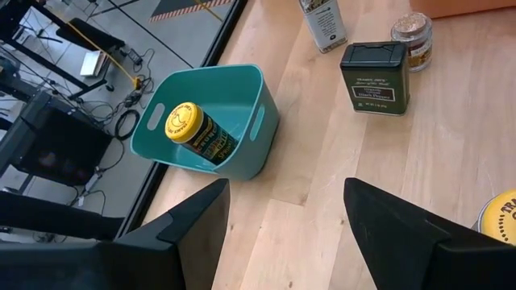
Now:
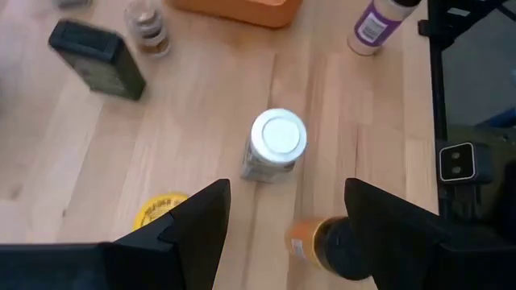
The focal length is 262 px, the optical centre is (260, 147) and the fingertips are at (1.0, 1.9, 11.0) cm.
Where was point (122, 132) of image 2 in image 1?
[390, 145]
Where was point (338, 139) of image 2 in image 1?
out of view
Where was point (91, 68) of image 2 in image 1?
[368, 83]
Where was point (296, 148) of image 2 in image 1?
out of view
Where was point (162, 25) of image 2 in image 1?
[430, 33]
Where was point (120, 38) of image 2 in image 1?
[405, 45]
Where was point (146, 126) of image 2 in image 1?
[416, 137]
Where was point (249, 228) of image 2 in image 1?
out of view
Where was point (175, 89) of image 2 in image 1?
[444, 97]
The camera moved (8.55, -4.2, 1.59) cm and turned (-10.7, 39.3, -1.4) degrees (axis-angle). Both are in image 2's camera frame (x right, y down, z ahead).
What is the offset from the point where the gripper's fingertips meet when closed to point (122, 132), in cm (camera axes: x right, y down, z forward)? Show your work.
Same point in image 1: (390, 145)
Lens distortion: small
Without the rotation = (390, 145) rotated by (10.7, -39.3, 1.4) degrees = (201, 96)
Shift in x = 201 − 122 = 79 px
Pixels from centre = 201 − 260 = -59 px
Depth = (focal length × move right − pixels from centre × move ahead) ÷ shift = (262 × 8.55 − (-59) × 1.59) ÷ 79 = (2240.1 − (-93.81)) ÷ 79 = 2333.91 ÷ 79 = 29.5 cm
Right of the camera ≈ -15.7 cm
Down from the camera ≈ -1.7 cm
Offset = (right, down, depth) − fingertips = (-15.7, -1.7, 29.5) − (1.0, 1.9, 11.0) = (-16.7, -3.6, 18.5) cm
Is that point where the fingertips would close? no
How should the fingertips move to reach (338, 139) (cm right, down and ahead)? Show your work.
Same point in image 1: out of view, so can't triangulate
Depth by eye ≈ 32.6 cm
Right of the camera = (x − centre x) × depth ÷ focal length = (338 − 260) × 32.6 ÷ 262 = 9.7 cm
Down from the camera = (y − centre y) × depth ÷ focal length = (139 − 147) × 32.6 ÷ 262 = -1.0 cm
Offset = (right, down, depth) − fingertips = (9.7, -1.0, 32.6) − (1.0, 1.9, 11.0) = (8.7, -2.9, 21.6) cm
Is that point where the fingertips would close? no
